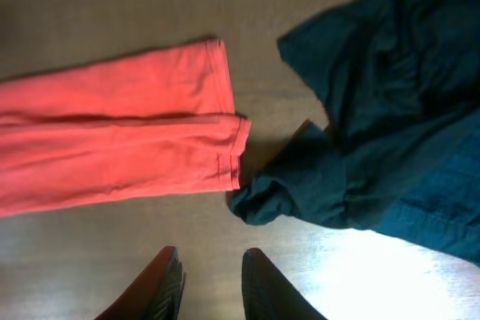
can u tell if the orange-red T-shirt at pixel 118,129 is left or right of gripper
left
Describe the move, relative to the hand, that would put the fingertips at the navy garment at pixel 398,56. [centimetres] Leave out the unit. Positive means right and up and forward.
[+20.0, +3.2, +26.1]
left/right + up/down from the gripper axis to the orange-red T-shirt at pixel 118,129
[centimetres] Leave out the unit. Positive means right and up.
[-11.0, -5.3]
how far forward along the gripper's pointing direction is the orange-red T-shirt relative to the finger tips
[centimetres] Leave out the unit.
26.3
